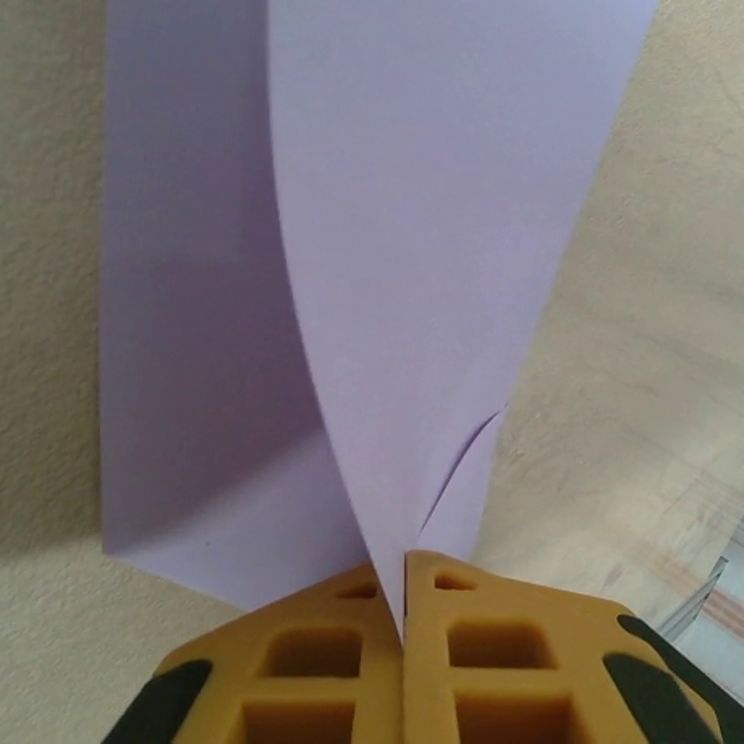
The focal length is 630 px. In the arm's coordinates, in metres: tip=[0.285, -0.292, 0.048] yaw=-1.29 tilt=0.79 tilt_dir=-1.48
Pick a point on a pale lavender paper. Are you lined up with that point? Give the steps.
Pale lavender paper: pixel (443, 101)
Where the gripper would land if lowered straight down: (290, 484)
Offset right in the picture: about 0.037 m
Offset up in the picture: about 0.058 m
Picture right, in the arm's axes = (cos(yaw), sin(yaw)) = (cos(-1.29), sin(-1.29)) = (0.277, -0.961)
Picture up, in the arm's axes = (-sin(yaw), cos(yaw)) = (0.961, 0.277)
Move = offset right * picture right + offset up * picture up = 0.037 * (0.277, -0.961) + 0.058 * (0.961, 0.277) = (0.066, -0.019) m
Target = tip + move = (0.285, -0.292) + (0.066, -0.019) = (0.351, -0.311) m
Length of the move = sqrt(0.066^2 + (-0.019)^2) = 0.069 m
Lined up (within 0.02 m)? 0.069 >= 0.02, so no
